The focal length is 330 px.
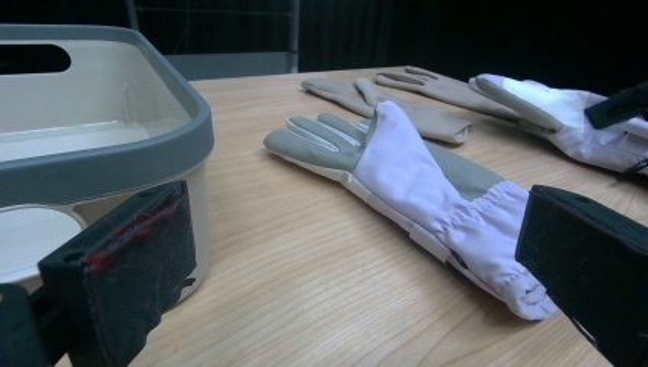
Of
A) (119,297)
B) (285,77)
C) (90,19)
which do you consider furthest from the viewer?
(90,19)

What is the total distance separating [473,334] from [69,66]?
0.37m

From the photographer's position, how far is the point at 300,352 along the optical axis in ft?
0.48

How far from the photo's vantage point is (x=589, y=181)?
0.31 meters

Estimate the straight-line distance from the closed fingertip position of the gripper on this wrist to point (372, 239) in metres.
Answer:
0.11

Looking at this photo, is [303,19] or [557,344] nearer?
[557,344]

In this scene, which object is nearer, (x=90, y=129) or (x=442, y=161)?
(x=442, y=161)

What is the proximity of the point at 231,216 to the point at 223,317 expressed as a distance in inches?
3.14

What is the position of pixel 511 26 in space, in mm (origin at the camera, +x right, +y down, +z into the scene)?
(481, -404, 846)

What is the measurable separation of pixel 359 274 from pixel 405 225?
45 millimetres

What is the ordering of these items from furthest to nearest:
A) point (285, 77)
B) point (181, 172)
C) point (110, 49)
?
point (285, 77), point (110, 49), point (181, 172)

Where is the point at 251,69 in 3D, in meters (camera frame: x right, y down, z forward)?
(-0.293, -0.461, 1.335)

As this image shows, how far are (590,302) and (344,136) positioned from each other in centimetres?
23.5

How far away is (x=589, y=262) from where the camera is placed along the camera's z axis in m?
0.07

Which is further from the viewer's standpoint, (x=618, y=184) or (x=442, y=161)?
(x=618, y=184)

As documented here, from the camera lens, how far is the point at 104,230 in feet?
0.20

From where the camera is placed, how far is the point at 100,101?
31.1 cm

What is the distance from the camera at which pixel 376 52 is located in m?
1.56

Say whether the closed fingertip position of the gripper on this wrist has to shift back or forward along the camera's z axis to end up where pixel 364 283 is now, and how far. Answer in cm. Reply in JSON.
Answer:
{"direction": "forward", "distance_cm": 7.0}

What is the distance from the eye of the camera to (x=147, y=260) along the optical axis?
68 mm

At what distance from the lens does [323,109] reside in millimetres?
427

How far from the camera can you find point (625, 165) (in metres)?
0.32

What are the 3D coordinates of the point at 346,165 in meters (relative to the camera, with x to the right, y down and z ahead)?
(0.017, -0.014, 0.251)

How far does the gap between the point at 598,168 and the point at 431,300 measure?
0.29m

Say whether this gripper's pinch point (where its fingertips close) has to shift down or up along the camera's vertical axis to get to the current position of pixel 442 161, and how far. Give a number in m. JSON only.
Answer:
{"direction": "up", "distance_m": 0.025}

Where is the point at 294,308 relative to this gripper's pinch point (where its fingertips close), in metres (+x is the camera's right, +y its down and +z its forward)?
(-0.025, 0.055, 0.052)

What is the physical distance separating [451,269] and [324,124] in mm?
178
